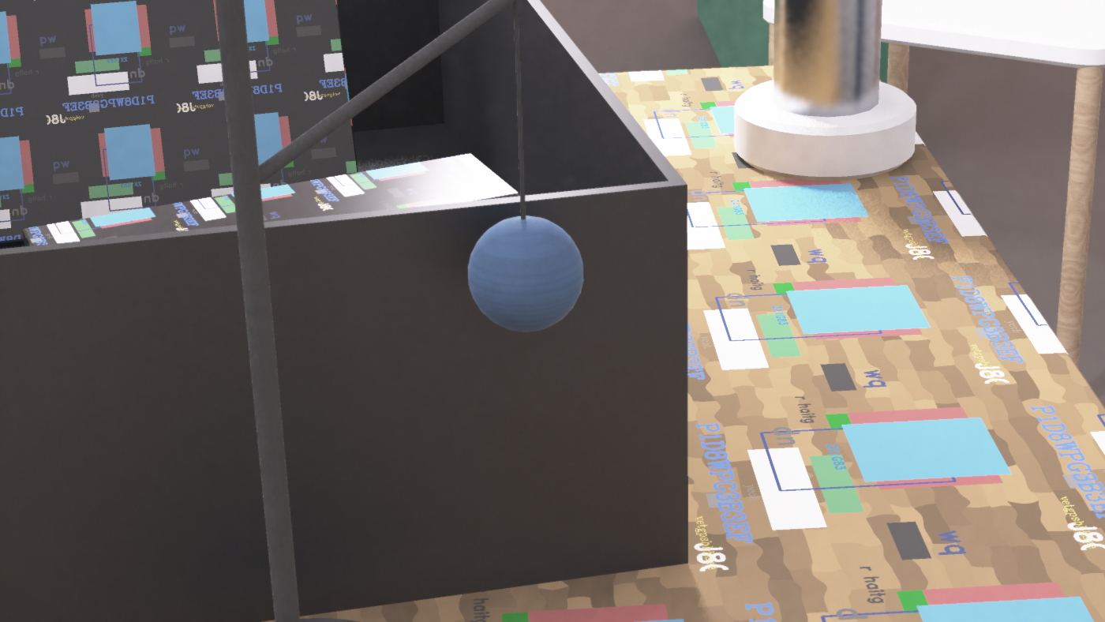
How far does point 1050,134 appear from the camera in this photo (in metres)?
3.381

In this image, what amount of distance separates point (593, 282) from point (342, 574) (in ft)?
0.518

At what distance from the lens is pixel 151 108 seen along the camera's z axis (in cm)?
115.1

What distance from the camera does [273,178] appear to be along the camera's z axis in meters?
1.156

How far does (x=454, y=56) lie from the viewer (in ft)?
4.330

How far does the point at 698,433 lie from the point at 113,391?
1.005 ft

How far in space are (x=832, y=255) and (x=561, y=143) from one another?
23.4cm

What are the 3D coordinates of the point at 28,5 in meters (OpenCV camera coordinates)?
(-0.292, -0.170, 1.148)

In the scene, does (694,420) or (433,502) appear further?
(694,420)

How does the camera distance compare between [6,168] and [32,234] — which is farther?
[6,168]

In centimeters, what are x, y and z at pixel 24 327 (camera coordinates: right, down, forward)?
(-19.6, 0.6, 76.4)

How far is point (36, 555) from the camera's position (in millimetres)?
802

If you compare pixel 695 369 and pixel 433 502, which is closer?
pixel 433 502

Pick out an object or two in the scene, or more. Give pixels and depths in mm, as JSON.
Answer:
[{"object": "ball", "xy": [526, 274], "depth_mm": 739}]

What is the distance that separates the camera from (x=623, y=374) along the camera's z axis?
2.708 feet

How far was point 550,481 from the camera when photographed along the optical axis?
2.748 feet

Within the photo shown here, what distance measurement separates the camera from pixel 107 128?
1145mm

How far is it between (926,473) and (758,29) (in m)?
2.415
